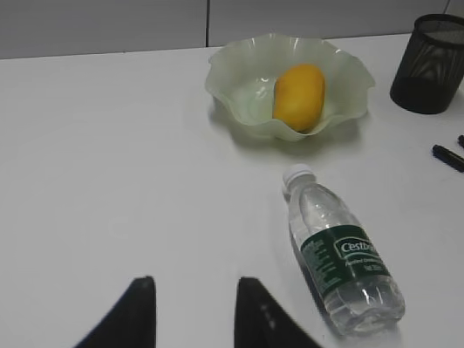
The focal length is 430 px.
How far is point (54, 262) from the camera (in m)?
0.416
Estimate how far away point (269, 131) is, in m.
0.508
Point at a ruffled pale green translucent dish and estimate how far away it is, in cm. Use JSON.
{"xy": [246, 69], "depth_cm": 61.0}
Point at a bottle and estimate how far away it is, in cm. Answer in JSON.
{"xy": [360, 294], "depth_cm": 34.0}
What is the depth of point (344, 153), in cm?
52.1
